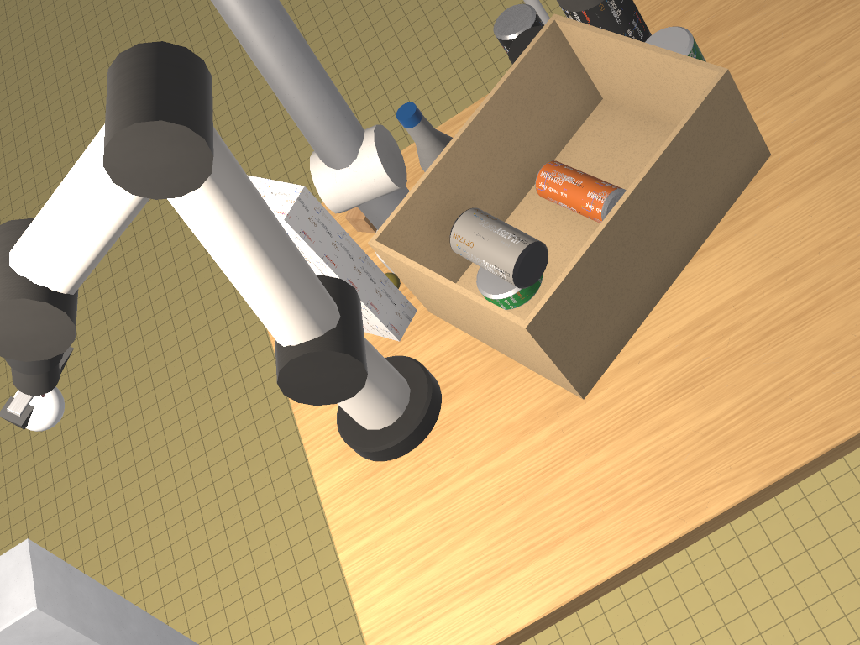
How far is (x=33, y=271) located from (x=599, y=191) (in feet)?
2.397

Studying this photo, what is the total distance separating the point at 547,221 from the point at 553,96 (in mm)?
172

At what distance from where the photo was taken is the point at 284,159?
3728 mm

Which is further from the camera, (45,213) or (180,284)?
(180,284)

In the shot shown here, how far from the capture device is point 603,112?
2.040 m

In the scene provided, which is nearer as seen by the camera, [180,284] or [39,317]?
[39,317]

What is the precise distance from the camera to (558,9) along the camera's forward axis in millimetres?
3527

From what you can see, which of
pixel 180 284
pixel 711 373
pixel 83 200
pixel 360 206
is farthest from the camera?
pixel 180 284

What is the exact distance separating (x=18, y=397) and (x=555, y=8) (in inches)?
83.44

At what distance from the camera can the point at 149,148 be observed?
1.439 metres

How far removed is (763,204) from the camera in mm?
1822

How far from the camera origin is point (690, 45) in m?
1.877

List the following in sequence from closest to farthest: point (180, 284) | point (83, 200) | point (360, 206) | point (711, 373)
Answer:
1. point (83, 200)
2. point (711, 373)
3. point (360, 206)
4. point (180, 284)

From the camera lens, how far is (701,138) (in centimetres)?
175.4

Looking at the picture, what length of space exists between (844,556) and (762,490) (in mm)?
907

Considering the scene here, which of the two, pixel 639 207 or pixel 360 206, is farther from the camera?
pixel 360 206

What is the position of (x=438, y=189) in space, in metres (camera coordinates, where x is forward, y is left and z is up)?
(1.914, -0.012, 0.175)

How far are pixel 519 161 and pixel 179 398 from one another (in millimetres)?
1662

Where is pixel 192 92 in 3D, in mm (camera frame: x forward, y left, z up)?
(1463, 238, 231)

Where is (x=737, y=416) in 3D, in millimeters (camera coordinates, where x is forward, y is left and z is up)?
(1677, -354, -109)

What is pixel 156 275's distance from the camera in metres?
3.729

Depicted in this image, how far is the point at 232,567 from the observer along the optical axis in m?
3.078

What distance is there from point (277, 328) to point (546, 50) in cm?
55.2
